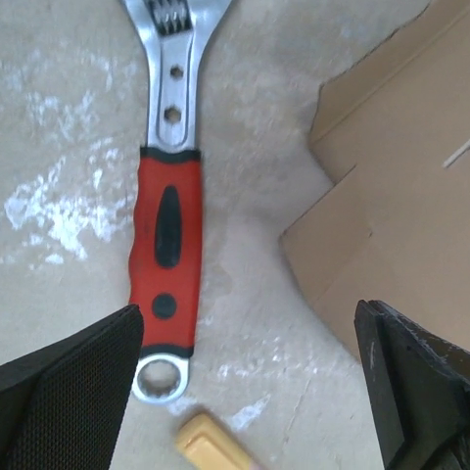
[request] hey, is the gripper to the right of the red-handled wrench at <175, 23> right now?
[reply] yes
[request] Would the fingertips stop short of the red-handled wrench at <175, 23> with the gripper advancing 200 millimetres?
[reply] no
